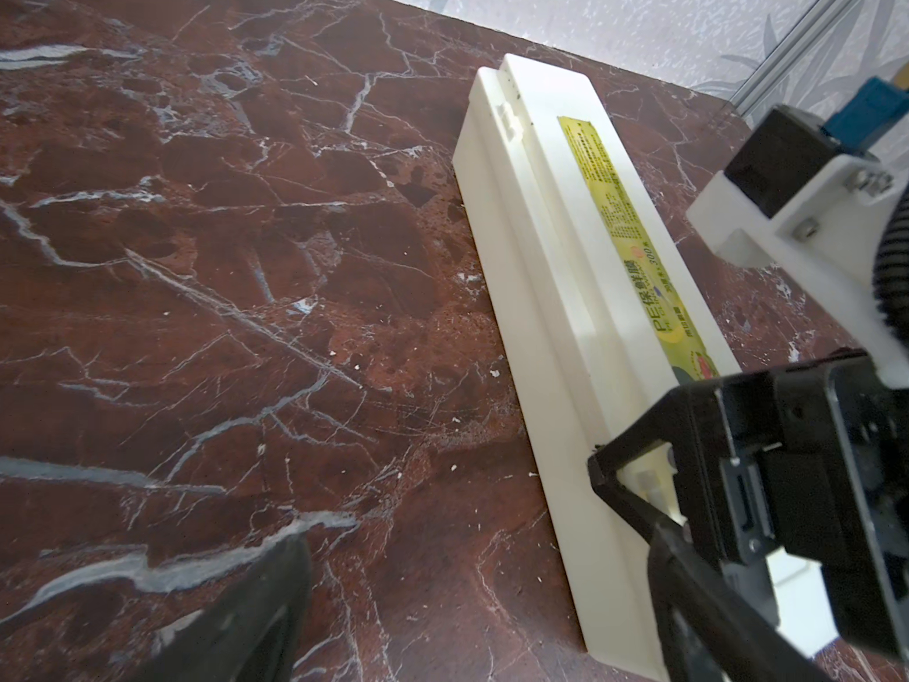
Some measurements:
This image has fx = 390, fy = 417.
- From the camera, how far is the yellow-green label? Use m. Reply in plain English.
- Measured from the camera, the yellow-green label is 0.201 meters away.
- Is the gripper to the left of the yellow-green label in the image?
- yes
